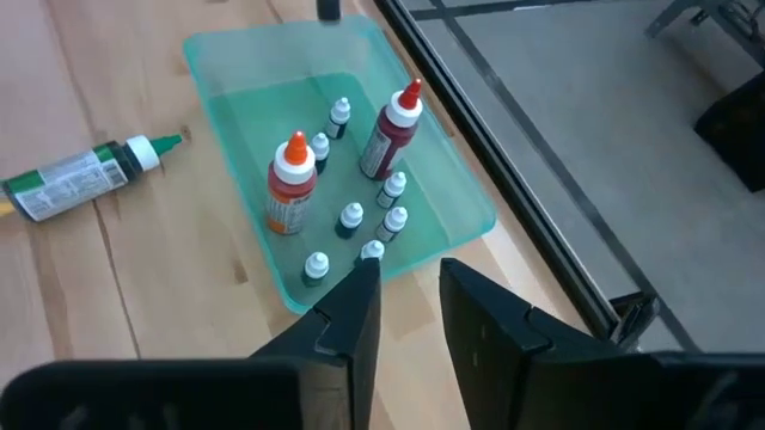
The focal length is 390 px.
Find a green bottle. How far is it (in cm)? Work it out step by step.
Position in the image: (51, 189)
Endpoints: (85, 152), (100, 193)
Apparent size = √((100 − 85)² + (193 − 152)²) = 44 px
Real size ≈ 3.2 cm
Distance from the camera = focal length × real size / apparent size = 390 × 3.2 / 44 = 28.4 cm
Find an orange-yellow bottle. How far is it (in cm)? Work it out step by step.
Position in the image: (291, 167)
Endpoints: (267, 181), (315, 183)
Apparent size = √((315 − 267)² + (183 − 181)²) = 48 px
Real size ≈ 3.3 cm
Distance from the camera = focal length × real size / apparent size = 390 × 3.3 / 48 = 26.8 cm
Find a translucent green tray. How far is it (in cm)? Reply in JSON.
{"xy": [271, 72], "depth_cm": 39.7}
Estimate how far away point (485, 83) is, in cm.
186.7
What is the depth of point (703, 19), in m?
2.79
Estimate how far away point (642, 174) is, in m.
1.87
